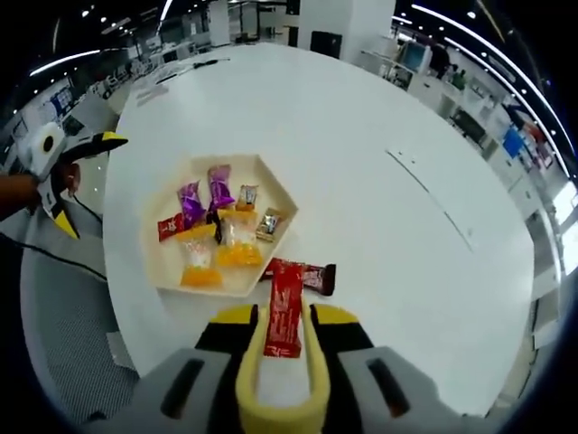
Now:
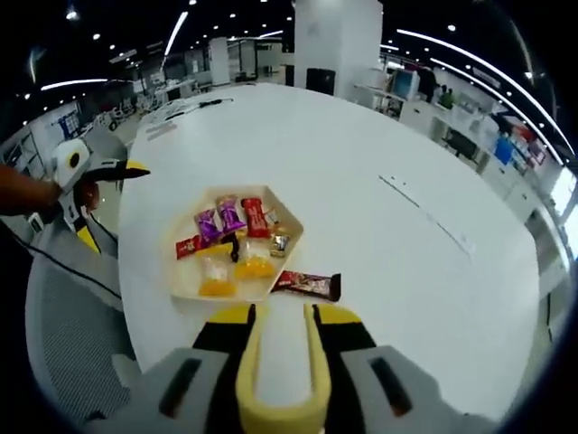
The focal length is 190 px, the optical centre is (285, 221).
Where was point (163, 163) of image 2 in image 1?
[150, 130]
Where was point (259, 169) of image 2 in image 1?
[252, 135]
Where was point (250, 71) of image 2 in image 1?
[252, 32]
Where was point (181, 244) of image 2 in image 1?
[162, 224]
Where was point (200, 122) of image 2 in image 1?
[193, 85]
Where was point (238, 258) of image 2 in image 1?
[221, 242]
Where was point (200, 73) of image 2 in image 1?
[199, 35]
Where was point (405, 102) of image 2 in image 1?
[414, 75]
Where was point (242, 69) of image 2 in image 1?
[243, 30]
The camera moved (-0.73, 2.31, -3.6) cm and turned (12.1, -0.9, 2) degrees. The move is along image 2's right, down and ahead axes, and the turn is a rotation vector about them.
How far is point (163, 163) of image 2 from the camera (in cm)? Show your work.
Match in image 1: (150, 130)
Lens distortion: too large to triangulate
Depth by eye: about 46.0 cm
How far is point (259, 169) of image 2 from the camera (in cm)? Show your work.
Match in image 1: (252, 135)
Lens distortion: too large to triangulate
Depth by eye: about 41.3 cm
